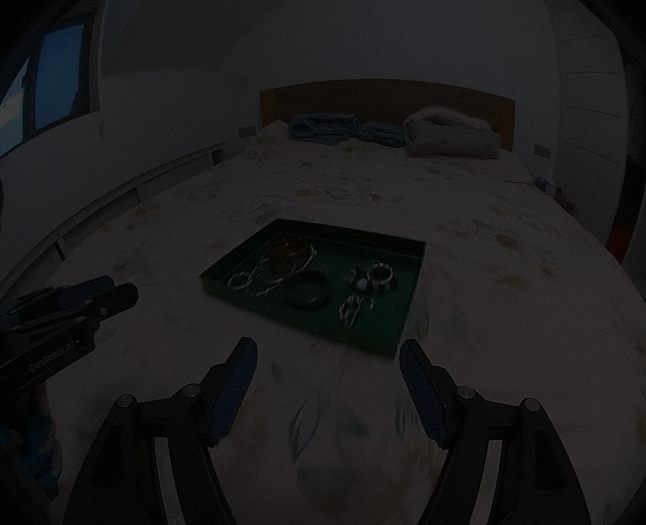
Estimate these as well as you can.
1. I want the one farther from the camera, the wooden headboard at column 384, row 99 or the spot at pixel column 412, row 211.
The wooden headboard at column 384, row 99
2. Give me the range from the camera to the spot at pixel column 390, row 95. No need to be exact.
About 51 inches
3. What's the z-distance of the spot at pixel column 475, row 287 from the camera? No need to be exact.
About 13 inches
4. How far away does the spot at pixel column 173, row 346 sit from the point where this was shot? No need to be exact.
About 11 inches
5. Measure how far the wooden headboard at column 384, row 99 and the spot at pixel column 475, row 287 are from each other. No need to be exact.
About 62 inches
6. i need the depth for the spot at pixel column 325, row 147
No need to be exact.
About 50 inches
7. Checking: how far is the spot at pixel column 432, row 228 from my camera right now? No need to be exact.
About 19 inches
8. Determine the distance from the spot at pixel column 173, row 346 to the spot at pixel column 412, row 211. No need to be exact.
About 22 inches
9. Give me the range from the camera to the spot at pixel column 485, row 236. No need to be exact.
About 18 inches
